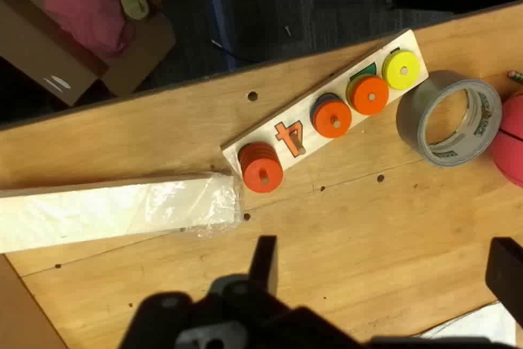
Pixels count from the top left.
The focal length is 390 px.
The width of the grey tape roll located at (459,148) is 9.9 cm.
